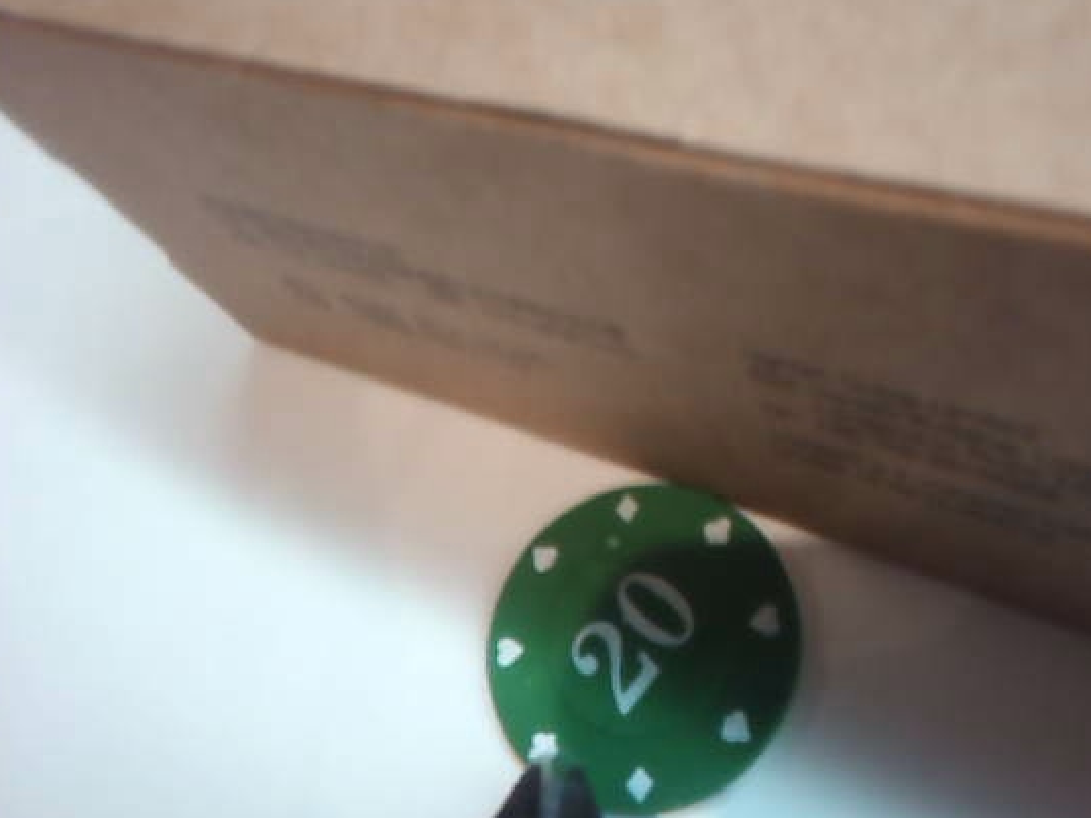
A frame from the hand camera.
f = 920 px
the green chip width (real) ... 38 mm
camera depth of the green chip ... 111 mm
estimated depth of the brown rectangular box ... 67 mm
